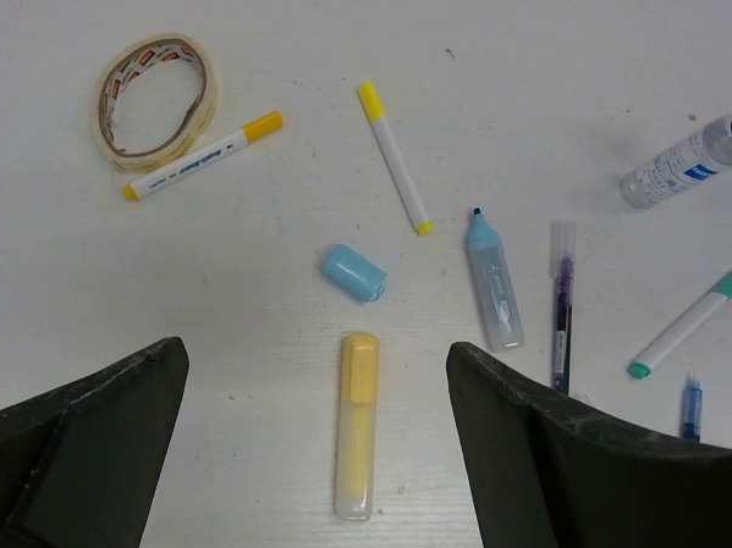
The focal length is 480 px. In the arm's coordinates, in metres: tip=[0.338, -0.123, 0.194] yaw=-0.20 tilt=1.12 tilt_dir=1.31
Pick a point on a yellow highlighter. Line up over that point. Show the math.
Yellow highlighter: at (361, 347)
Going straight down, the gripper lands at: (290, 381)
Offset right in the image ≈ 0.045 m
Offset up in the image ≈ 0.022 m
Image right, in the arm's axes = (cos(yaw), sin(yaw)) = (cos(-0.20), sin(-0.20)) = (0.980, -0.199)
Image up, in the arm's axes = (-sin(yaw), cos(yaw)) = (0.199, 0.980)
Move = offset right × image right + offset up × image up = 0.045 × (0.980, -0.199) + 0.022 × (0.199, 0.980) = (0.048, 0.013) m
Goal = tip + move = (0.338, -0.123) + (0.048, 0.013) = (0.386, -0.110) m
Length of the move = √(0.048² + 0.013²) = 0.050 m
Lined up to begin with (within 0.02 m)? 0.050 ≥ 0.02, so no
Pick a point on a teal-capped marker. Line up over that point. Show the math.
Teal-capped marker: at (716, 298)
Going straight down, the gripper lands at: (290, 381)
Offset right in the image ≈ 0.314 m
Offset up in the image ≈ 0.063 m
Image right, in the arm's axes = (cos(yaw), sin(yaw)) = (cos(-0.20), sin(-0.20)) = (0.980, -0.199)
Image up, in the arm's axes = (-sin(yaw), cos(yaw)) = (0.199, 0.980)
Move = offset right × image right + offset up × image up = 0.314 × (0.980, -0.199) + 0.063 × (0.199, 0.980) = (0.320, -0.001) m
Goal = tip + move = (0.338, -0.123) + (0.320, -0.001) = (0.658, -0.124) m
Length of the move = √(0.320² + (-0.001)²) = 0.320 m
Lined up to begin with (within 0.02 m)? 0.320 ≥ 0.02, so no
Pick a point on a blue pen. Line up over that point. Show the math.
Blue pen: at (692, 396)
Going straight down, the gripper lands at: (290, 381)
Offset right in the image ≈ 0.286 m
Offset up in the image ≈ -0.008 m
Image right, in the arm's axes = (cos(yaw), sin(yaw)) = (cos(-0.20), sin(-0.20)) = (0.980, -0.199)
Image up, in the arm's axes = (-sin(yaw), cos(yaw)) = (0.199, 0.980)
Move = offset right × image right + offset up × image up = 0.286 × (0.980, -0.199) + (-0.008) × (0.199, 0.980) = (0.279, -0.065) m
Goal = tip + move = (0.338, -0.123) + (0.279, -0.065) = (0.617, -0.188) m
Length of the move = √(0.279² + (-0.065)²) = 0.286 m
Lined up to begin with (within 0.02 m)? 0.286 ≥ 0.02, so no
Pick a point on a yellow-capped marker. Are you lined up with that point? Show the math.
Yellow-capped marker: at (374, 110)
Going straight down, the gripper lands at: (290, 381)
Offset right in the image ≈ 0.056 m
Offset up in the image ≈ 0.197 m
Image right, in the arm's axes = (cos(yaw), sin(yaw)) = (cos(-0.20), sin(-0.20)) = (0.980, -0.199)
Image up, in the arm's axes = (-sin(yaw), cos(yaw)) = (0.199, 0.980)
Move = offset right × image right + offset up × image up = 0.056 × (0.980, -0.199) + 0.197 × (0.199, 0.980) = (0.094, 0.182) m
Goal = tip + move = (0.338, -0.123) + (0.094, 0.182) = (0.432, 0.059) m
Length of the move = √(0.094² + 0.182²) = 0.205 m
Lined up (within 0.02 m)? 0.205 ≥ 0.02, so no
